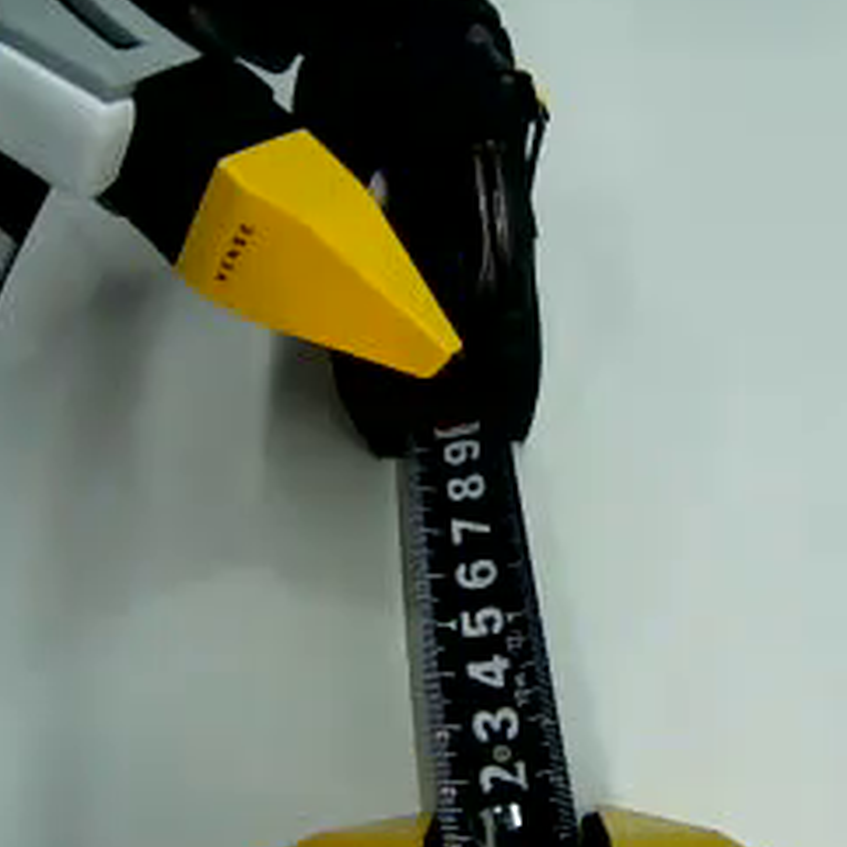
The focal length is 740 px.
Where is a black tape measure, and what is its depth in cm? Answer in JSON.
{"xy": [491, 747], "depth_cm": 11.5}
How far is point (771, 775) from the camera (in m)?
0.127
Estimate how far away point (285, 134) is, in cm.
11.3
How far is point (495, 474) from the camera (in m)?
0.150
